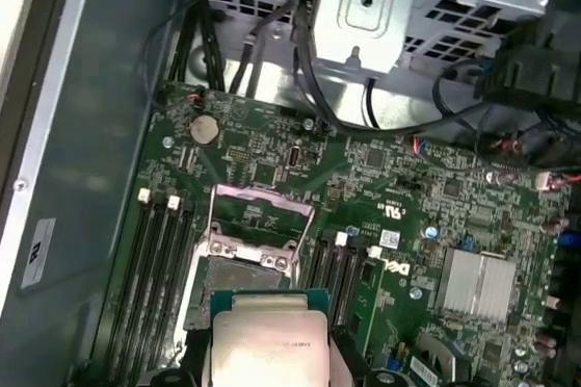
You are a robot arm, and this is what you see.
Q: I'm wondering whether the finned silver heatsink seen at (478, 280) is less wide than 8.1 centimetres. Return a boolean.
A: true
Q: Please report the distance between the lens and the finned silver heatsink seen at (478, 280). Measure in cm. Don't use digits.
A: twenty-eight centimetres
